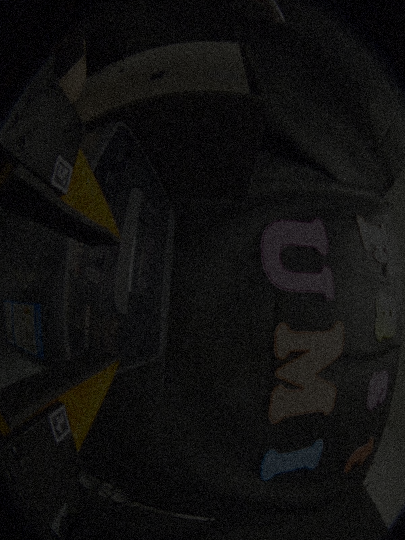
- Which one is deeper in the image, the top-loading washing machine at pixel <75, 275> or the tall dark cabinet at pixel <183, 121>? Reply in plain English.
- the tall dark cabinet
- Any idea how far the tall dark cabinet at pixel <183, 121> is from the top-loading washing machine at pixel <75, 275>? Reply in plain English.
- Around 0.279 m, point to point.
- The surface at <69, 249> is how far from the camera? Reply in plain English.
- Roughly 0.179 m from the viewpoint.
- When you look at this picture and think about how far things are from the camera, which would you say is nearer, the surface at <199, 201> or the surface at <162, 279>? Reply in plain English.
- Looks like the surface at <162, 279>.
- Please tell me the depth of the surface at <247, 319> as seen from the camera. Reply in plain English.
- Estimated at 0.641 m.
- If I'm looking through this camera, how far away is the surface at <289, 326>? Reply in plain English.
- The camera is 0.609 m from the surface at <289, 326>.
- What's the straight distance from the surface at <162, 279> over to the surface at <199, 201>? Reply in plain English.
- About 0.438 m apart.
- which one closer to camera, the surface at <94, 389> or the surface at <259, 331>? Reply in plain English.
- Looks like the surface at <94, 389>.
